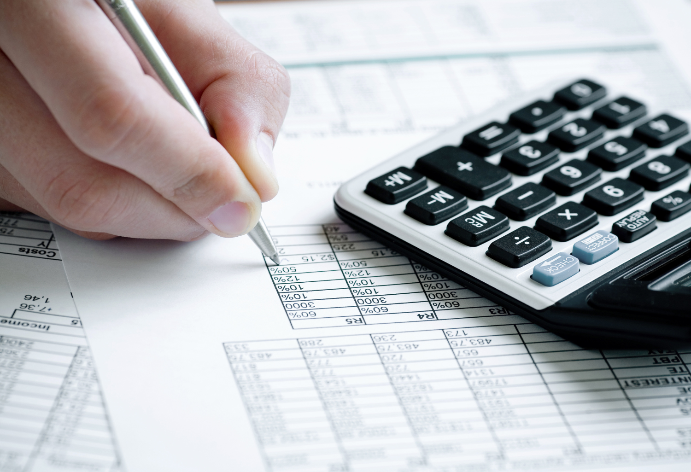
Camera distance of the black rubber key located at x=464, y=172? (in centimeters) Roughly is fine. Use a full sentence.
From the viewpoint of this photo, the black rubber key located at x=464, y=172 is 28 cm away.
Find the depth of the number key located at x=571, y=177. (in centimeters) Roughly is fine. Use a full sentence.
From the viewpoint of this photo, the number key located at x=571, y=177 is 28 cm away.
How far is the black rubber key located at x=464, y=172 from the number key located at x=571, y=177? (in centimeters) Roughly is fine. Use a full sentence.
The segment joining the black rubber key located at x=464, y=172 and the number key located at x=571, y=177 has a length of 3 cm.
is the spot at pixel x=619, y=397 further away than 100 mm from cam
Yes.
